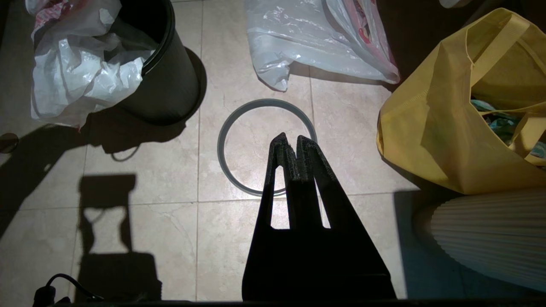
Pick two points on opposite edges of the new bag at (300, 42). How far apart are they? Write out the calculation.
Physical size ≈ 34.4 cm
Opposite edges: (249, 46), (386, 37)
Apparent size = √((386 − 249)² + (46 − 37)²) = 137 px
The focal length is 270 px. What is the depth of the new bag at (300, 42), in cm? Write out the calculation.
Depth = focal length × physical size / apparent size = 270 × 34.4 / 137 = 67.8 cm
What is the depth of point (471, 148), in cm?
44.0
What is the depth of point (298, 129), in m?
0.696
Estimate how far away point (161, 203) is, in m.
0.669
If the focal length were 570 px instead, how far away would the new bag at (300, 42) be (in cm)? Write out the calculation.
Depth = focal length × physical size / apparent size = 570 × 34.4 / 137 = 143.1 cm
